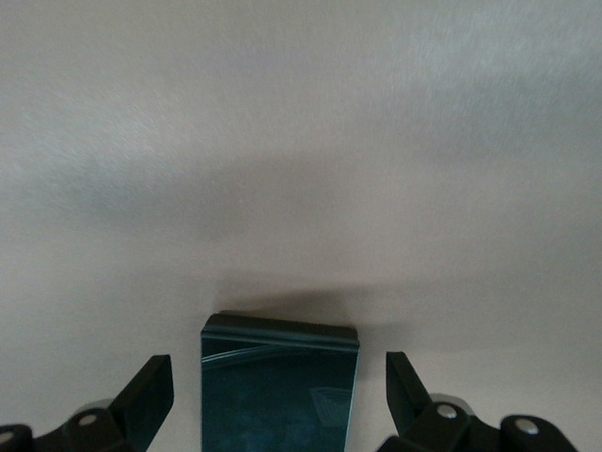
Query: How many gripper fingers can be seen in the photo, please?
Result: There are two gripper fingers in view.
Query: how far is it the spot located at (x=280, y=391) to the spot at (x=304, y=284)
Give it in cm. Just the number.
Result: 4.8
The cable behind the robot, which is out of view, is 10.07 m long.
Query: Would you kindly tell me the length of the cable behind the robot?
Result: The cable behind the robot is 10.07 m long.
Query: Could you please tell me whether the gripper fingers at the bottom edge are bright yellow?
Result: No, they are black.
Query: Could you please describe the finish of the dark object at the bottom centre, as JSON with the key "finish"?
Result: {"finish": "glossy"}
